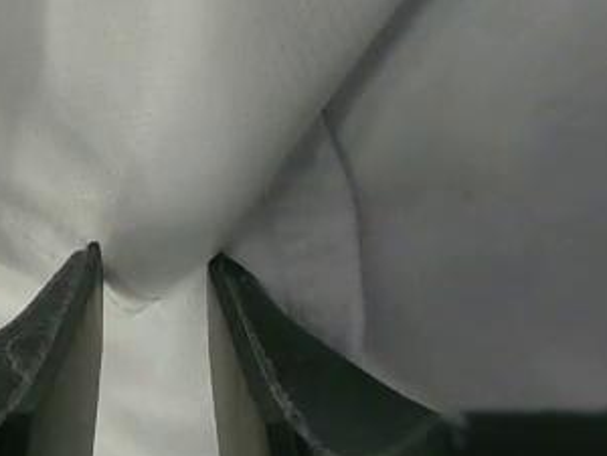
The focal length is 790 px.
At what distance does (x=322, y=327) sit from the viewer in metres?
0.143

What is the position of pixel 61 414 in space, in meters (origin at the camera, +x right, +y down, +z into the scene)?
(-0.027, 0.021, 0.088)

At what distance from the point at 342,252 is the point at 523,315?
2.9 centimetres

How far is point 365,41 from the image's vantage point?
105 mm

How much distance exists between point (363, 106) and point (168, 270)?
54 millimetres

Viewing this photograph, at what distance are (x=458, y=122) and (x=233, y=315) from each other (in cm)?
4.0

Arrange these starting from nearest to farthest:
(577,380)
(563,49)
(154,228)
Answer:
(563,49), (577,380), (154,228)

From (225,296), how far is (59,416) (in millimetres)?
38

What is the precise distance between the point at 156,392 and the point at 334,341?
0.065 meters

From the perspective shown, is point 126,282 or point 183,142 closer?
point 183,142

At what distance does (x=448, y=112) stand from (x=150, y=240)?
61 millimetres

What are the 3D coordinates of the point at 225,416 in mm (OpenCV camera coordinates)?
(-11, 27, 115)

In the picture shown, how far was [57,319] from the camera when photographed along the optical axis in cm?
10.4

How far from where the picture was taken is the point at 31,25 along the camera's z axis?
139mm

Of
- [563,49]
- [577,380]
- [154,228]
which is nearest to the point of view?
[563,49]

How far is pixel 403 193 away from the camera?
4.68 inches

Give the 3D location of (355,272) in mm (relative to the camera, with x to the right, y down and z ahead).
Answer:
(8, 7, 132)

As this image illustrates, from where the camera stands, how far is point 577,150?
101mm

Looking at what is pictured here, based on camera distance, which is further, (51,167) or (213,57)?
(51,167)

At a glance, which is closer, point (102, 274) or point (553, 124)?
point (553, 124)

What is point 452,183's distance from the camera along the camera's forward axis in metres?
0.113

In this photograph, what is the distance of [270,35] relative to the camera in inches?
4.29

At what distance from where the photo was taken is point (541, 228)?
0.109m
